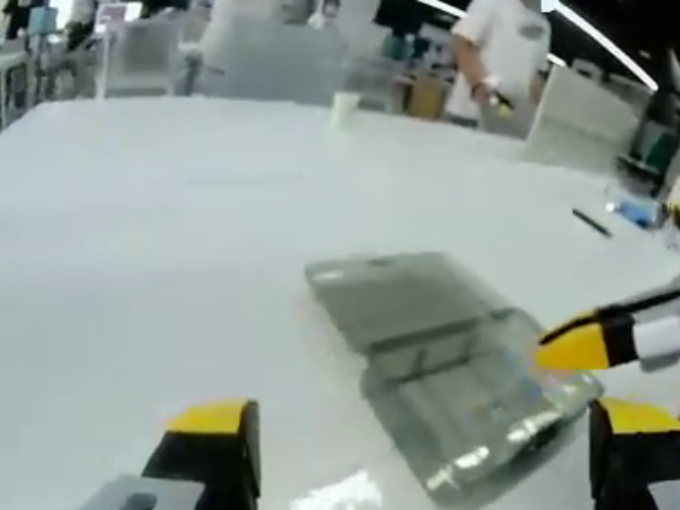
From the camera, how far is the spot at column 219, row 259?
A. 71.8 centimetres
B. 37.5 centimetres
B
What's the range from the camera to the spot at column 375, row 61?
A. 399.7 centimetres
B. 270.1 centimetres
B
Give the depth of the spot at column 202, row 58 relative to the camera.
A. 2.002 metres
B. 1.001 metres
A
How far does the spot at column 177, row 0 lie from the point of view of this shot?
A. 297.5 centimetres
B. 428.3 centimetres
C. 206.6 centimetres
B
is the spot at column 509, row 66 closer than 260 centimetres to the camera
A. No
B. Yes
B
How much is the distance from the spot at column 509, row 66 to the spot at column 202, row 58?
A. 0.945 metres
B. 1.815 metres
B
